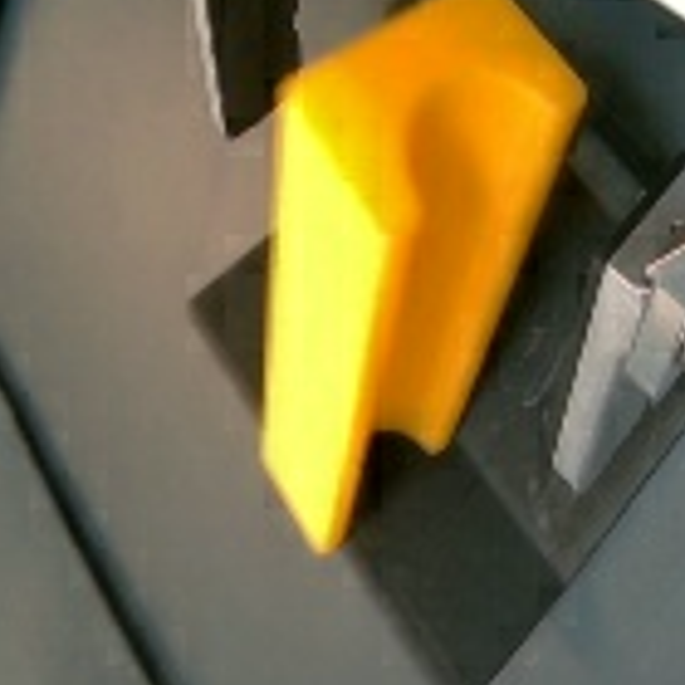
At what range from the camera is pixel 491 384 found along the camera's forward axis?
0.692ft

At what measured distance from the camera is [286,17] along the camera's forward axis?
161mm

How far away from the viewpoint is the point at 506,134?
139mm

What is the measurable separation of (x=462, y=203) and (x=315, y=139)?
0.125 feet

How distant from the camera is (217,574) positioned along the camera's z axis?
11.20 inches

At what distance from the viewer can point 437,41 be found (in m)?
0.13

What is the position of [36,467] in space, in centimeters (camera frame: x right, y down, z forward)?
(-13.2, 4.1, 33.3)

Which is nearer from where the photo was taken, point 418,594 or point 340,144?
point 340,144

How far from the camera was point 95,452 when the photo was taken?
321mm

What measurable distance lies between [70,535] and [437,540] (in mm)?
182

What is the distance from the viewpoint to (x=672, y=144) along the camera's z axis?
0.19 metres

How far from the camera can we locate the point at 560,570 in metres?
0.20

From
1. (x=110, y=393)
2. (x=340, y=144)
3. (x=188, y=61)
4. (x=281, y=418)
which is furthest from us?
(x=110, y=393)

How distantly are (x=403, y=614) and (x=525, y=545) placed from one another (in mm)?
37

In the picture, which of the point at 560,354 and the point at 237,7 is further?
the point at 560,354

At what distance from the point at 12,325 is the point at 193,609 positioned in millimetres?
135

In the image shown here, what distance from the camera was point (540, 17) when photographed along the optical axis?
8.08 inches

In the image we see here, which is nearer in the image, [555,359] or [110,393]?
[555,359]

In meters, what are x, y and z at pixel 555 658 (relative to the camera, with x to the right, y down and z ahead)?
(0.060, 0.067, 0.211)

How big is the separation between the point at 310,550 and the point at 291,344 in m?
0.11

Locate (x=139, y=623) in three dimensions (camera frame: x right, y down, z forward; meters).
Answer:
(-0.083, 0.087, 0.311)

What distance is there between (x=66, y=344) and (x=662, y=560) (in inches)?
9.62

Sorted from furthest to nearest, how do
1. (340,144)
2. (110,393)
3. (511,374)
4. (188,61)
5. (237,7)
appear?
1. (110,393)
2. (188,61)
3. (511,374)
4. (237,7)
5. (340,144)
